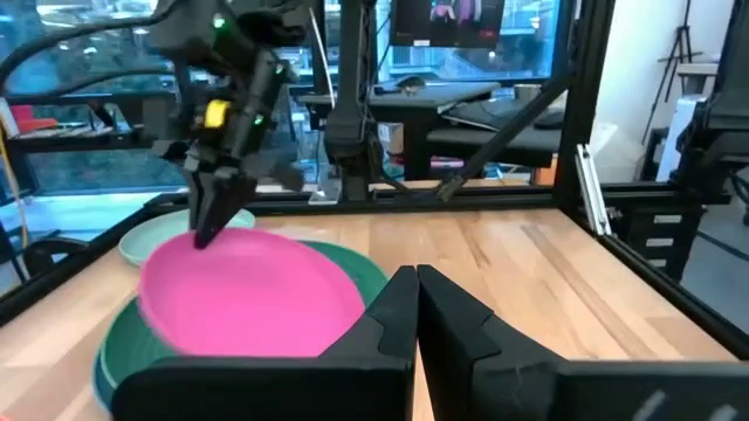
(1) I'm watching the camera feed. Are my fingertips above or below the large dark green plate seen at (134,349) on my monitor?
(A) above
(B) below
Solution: A
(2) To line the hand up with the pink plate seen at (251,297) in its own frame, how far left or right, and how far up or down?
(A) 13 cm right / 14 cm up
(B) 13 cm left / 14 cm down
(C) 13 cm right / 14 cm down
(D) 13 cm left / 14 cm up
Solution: B
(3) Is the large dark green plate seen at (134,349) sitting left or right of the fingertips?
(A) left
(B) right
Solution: A
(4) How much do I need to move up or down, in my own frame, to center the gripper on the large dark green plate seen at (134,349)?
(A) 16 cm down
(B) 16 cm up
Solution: A
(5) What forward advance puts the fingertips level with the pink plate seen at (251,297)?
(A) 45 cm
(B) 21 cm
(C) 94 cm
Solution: B
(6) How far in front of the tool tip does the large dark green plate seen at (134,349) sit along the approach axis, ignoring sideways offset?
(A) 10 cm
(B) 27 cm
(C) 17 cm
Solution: C
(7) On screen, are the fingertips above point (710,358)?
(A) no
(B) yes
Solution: B
